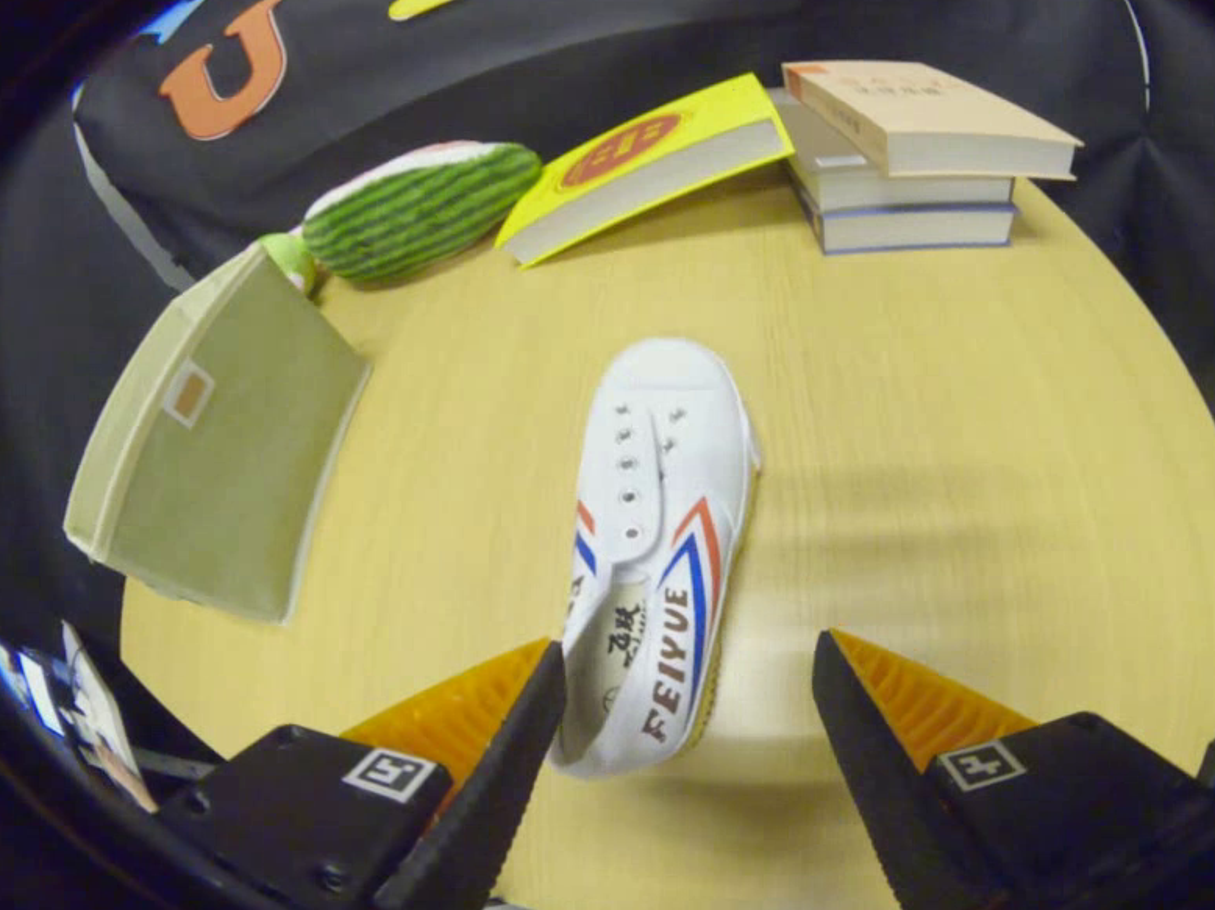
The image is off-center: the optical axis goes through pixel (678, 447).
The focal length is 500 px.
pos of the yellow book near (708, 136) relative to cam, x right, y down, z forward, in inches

(0.8, -9.8, 11.5)

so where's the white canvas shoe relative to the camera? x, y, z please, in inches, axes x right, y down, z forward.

(-0.2, 0.1, 8.7)

